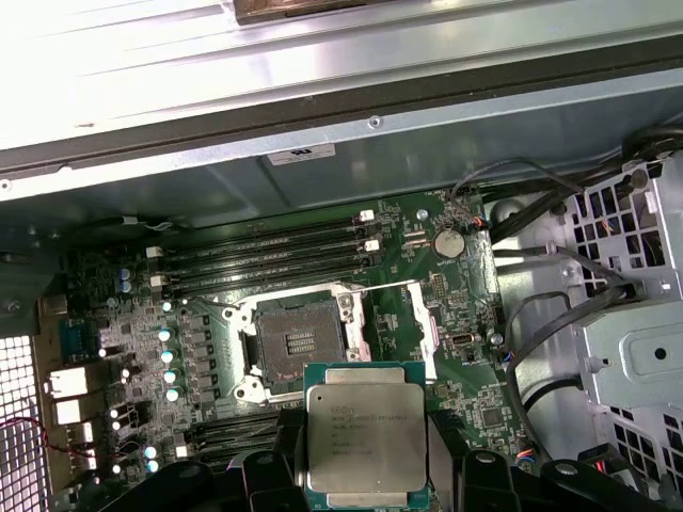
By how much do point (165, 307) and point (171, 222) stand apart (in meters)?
0.060

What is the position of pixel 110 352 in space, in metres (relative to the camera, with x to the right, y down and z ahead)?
(-0.161, 0.063, 0.292)

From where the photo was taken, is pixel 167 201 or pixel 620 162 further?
pixel 620 162

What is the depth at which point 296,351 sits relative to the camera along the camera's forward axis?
0.291 meters

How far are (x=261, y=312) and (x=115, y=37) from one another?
0.822 feet

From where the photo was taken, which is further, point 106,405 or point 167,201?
point 106,405

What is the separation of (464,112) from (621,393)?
16.3cm

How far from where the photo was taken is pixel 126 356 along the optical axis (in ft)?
0.969

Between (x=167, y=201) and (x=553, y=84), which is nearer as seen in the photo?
(x=553, y=84)

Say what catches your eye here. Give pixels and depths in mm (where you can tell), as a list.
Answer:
- thin metal lever [384, 286]: 294 mm
- cpu cover [428, 339]

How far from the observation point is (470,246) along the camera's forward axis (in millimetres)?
297

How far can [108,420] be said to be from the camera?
28.8 cm

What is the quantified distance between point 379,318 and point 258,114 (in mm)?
178

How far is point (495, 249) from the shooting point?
312 mm

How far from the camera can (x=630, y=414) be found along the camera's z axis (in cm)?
27.1

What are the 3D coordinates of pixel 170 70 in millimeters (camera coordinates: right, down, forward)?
(-135, -150, 329)

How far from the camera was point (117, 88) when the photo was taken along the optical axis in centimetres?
33.0

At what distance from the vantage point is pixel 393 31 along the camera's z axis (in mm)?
327
